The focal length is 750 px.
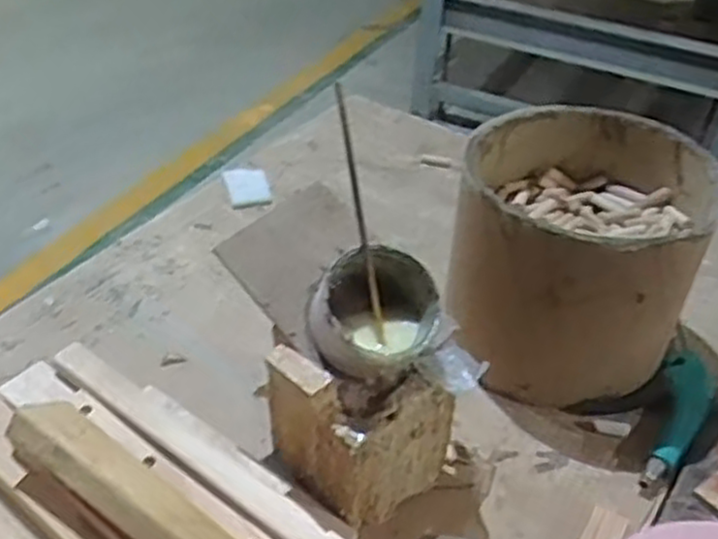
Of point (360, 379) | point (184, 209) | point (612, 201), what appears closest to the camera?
point (360, 379)

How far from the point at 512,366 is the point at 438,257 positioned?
240mm

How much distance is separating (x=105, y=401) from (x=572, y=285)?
392 millimetres

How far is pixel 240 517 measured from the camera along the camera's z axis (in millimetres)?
539

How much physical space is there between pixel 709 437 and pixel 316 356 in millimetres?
385

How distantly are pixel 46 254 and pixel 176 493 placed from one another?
1970 millimetres

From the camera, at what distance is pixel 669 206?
715 millimetres

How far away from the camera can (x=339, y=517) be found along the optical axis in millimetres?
573

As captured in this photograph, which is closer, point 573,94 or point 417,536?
point 417,536

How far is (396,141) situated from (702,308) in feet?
1.464

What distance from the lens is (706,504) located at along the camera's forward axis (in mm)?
624

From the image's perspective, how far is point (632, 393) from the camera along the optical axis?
2.281 ft

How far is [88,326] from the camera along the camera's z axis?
74.1cm

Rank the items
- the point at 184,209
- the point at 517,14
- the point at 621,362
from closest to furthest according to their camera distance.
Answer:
1. the point at 621,362
2. the point at 184,209
3. the point at 517,14

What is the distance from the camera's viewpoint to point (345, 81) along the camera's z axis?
2.879 metres

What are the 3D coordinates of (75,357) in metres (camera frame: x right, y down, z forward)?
(-0.252, 0.078, 0.652)

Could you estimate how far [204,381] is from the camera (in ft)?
2.313

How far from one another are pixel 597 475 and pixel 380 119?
24.00 inches

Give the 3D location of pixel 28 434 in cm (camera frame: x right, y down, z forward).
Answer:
(-24.5, 12.2, 54.2)

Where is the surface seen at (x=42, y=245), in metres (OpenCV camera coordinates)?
(-1.000, -0.075, 2.313)

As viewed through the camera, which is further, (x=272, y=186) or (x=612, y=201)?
(x=272, y=186)

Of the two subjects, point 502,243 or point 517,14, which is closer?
point 502,243

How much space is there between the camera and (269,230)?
1.840 ft
